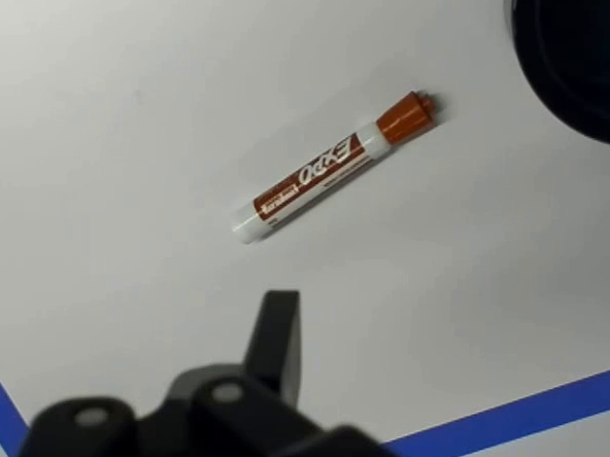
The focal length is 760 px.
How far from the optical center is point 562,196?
1.223ft

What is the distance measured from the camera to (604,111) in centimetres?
27.7

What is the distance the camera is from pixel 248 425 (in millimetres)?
108

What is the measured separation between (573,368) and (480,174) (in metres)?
0.120

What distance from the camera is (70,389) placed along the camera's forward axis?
1.500 feet

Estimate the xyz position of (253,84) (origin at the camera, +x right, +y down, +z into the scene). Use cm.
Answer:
(-2.5, -7.2, 38.1)

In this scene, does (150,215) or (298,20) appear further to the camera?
(150,215)

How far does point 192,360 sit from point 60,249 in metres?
0.096

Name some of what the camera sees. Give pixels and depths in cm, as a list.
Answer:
- marker [336, 168]: 37.9 cm

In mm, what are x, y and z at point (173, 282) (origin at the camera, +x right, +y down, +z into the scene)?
(-72, 30, 423)

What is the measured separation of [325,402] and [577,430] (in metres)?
0.141

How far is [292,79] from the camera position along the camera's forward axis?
37.6 centimetres

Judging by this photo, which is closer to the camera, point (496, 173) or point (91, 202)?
point (496, 173)

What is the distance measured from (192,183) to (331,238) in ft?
0.258

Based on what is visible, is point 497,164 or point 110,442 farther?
point 497,164

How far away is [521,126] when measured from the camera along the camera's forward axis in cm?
36.5

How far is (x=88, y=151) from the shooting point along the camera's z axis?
0.407m

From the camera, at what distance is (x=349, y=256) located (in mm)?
401
